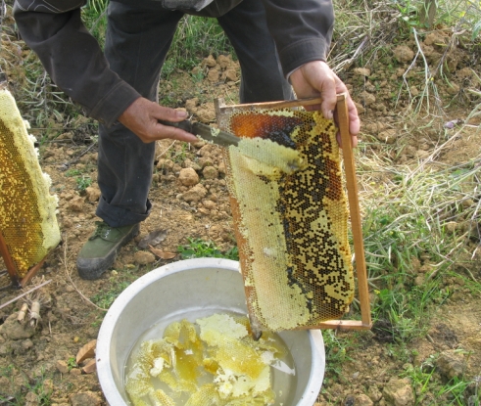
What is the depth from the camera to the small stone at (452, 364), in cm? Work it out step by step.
Opposite edges: (434, 364), (466, 364)
True size across the view ≈ 14.1 cm
Apparent size = 466 - 434 = 32 px
Focal length ≈ 490 px
Depth = focal length × true size / apparent size = 490 × 14.1 / 32 = 215.9 cm
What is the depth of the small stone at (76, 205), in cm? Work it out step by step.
Opposite edges: (69, 204), (83, 204)
True size across the view ≈ 9.1 cm
Apparent size = 83 - 69 = 14 px
Depth = focal length × true size / apparent size = 490 × 9.1 / 14 = 318.5 cm
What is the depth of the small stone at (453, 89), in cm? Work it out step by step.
Opposite edges: (445, 88), (459, 88)
True size across the view ≈ 10.7 cm
Apparent size = 459 - 445 = 14 px
Depth = focal length × true size / apparent size = 490 × 10.7 / 14 = 374.5 cm
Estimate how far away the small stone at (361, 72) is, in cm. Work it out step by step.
Opposite edges: (353, 69), (370, 73)
True size across the view ≈ 13.5 cm
Apparent size = √((370 - 353)² + (73 - 69)²) = 17 px
Depth = focal length × true size / apparent size = 490 × 13.5 / 17 = 389.1 cm
